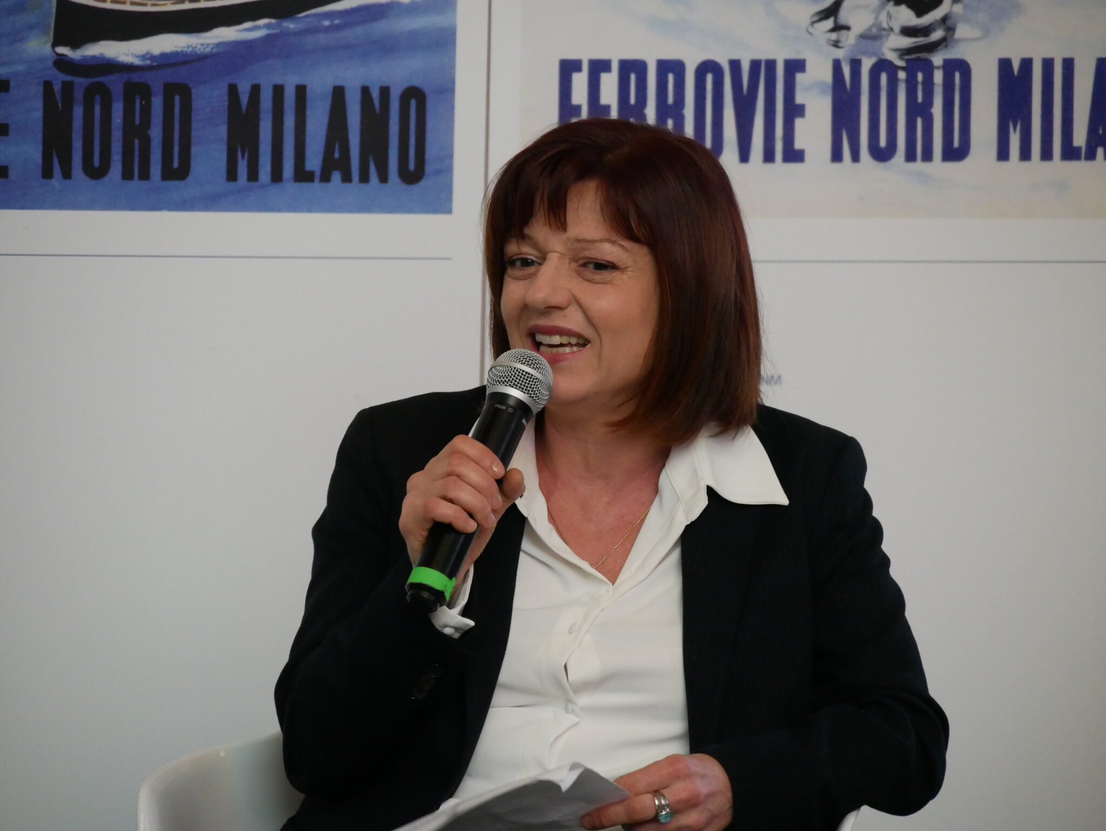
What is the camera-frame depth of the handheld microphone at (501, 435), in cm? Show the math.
Opposite edges: (534, 352), (410, 602)
Physical span across the line of sight ~ 21.7 cm
Apparent span = sqrt((534 - 410)**2 + (602 - 352)**2) = 279 px
Focal length ~ 8910 px
Distance = focal length * physical span / apparent span = 8910 * 21.7 / 279 = 693.0 cm
